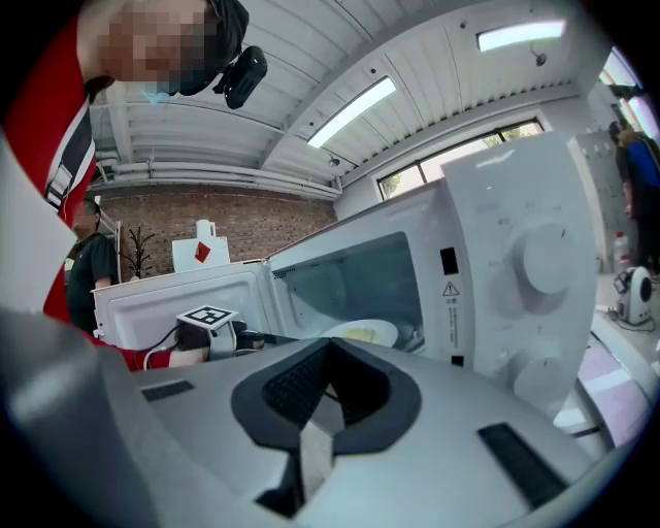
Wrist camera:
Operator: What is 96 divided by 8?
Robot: 96 divided by 8 is 12.
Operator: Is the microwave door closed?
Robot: No, the microwave door is standing open.
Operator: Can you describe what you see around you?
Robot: An open white microwave with a plate inside stands in front of your gripper, and a person in red leans in from the left. Behind it are a brick wall, a white ceiling with long bright lights, and a few other people in the background.
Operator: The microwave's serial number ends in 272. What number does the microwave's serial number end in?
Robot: The microwave's serial number ends in 272.
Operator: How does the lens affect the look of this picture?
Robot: Strong fisheye distortion with dark corners.
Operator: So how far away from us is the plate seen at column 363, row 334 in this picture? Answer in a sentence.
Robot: The plate seen at column 363, row 334 is at a depth of 269 millimeters.
